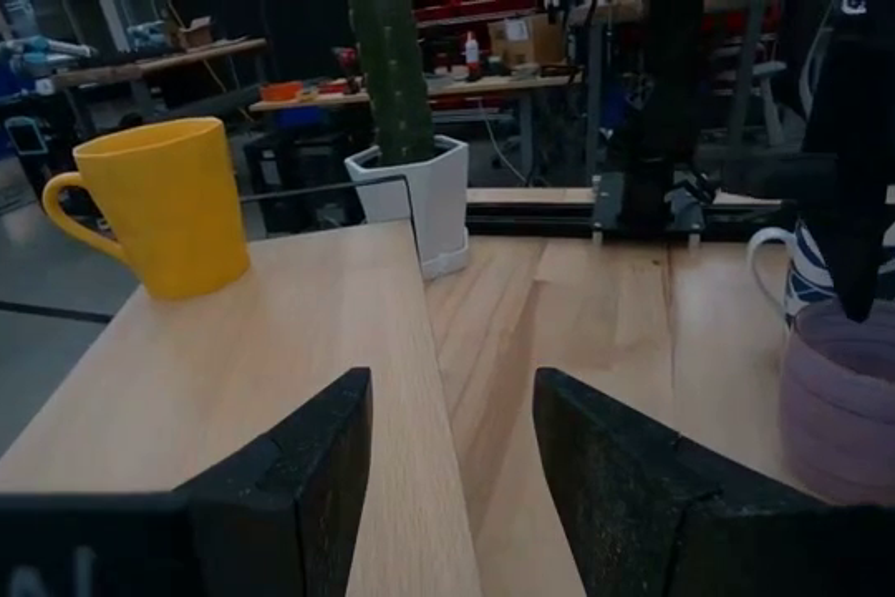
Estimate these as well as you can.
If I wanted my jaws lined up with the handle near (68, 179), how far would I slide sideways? left by 21.8 centimeters
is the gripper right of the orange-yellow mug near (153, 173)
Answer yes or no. yes
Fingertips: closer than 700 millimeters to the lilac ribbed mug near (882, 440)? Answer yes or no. yes
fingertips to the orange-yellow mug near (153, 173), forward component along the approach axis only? 20.8 centimeters
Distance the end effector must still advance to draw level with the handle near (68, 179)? 22.9 centimeters
